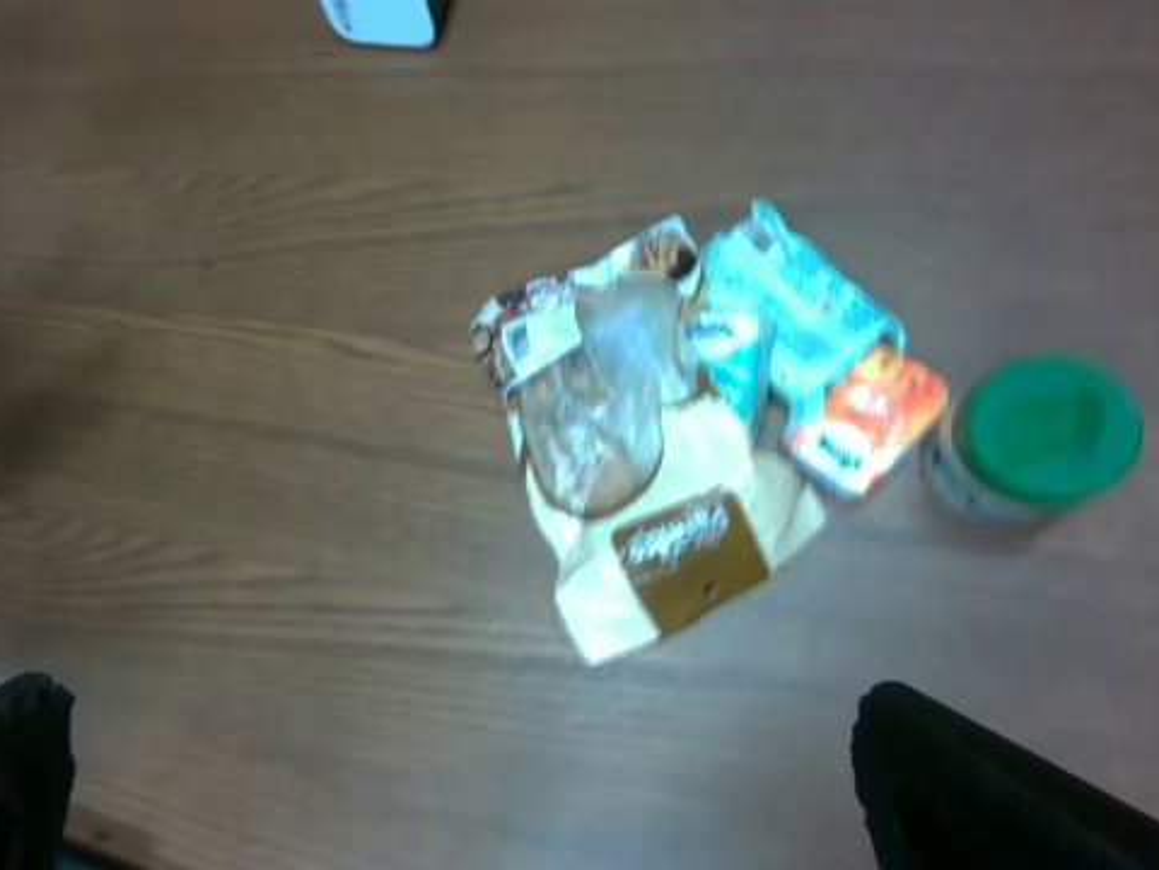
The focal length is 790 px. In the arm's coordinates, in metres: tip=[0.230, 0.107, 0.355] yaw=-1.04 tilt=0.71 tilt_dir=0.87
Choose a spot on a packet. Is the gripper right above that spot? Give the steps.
Packet: pixel (773, 276)
Spot straight below the gripper: (662, 643)
Error right in the image ≈ 0.073 m
Error up in the image ≈ 0.204 m
Image right, in the arm's axes = (cos(yaw), sin(yaw)) = (cos(-1.04), sin(-1.04)) = (0.506, -0.862)
Image up, in the arm's axes = (-sin(yaw), cos(yaw)) = (0.862, 0.506)
Move = error right * image right + error up * image up = 0.073 * (0.506, -0.862) + 0.204 * (0.862, 0.506) = (0.213, 0.040) m
Target = tip + move = (0.230, 0.107) + (0.213, 0.040) = (0.443, 0.147) m
Distance to move = sqrt(0.213^2 + 0.040^2) = 0.217 m
Lined up (within 0.02 m)? 0.217 >= 0.02, so no
